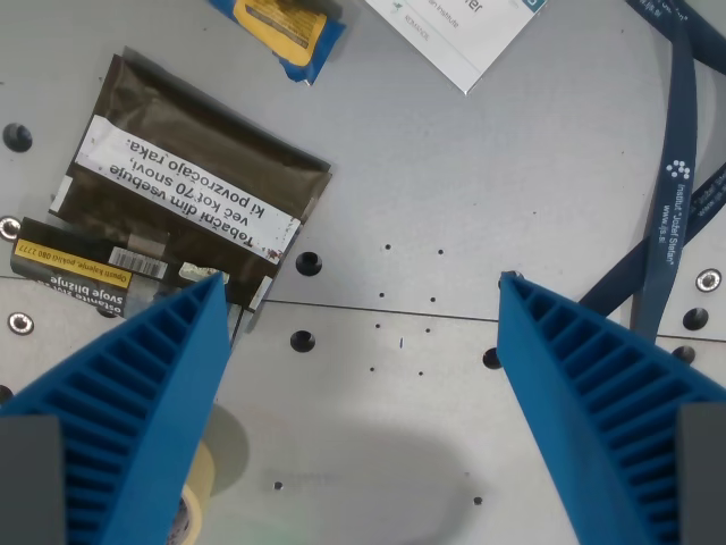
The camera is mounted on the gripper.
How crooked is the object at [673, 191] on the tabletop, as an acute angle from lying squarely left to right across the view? 87 degrees
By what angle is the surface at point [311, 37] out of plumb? 58 degrees
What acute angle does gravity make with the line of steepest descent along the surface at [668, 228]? 71 degrees
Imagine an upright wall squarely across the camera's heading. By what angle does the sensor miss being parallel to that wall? 66 degrees
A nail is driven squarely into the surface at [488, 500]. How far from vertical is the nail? 0 degrees
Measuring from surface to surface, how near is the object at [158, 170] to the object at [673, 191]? 20.6 cm
